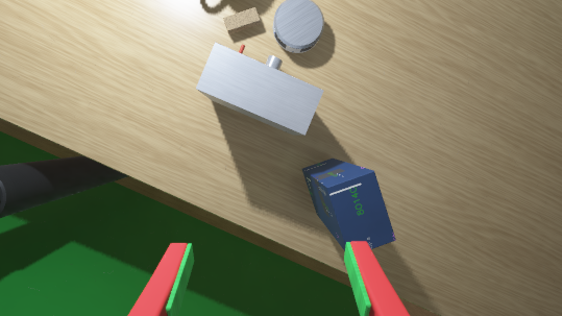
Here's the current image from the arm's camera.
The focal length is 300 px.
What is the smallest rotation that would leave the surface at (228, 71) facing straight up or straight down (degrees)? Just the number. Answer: 0
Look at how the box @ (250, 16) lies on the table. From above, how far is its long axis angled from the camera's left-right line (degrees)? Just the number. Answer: 20
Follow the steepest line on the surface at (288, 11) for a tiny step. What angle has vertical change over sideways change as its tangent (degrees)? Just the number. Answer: 0
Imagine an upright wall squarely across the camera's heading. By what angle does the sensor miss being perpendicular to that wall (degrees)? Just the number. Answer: 6
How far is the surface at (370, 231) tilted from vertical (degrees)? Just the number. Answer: 90
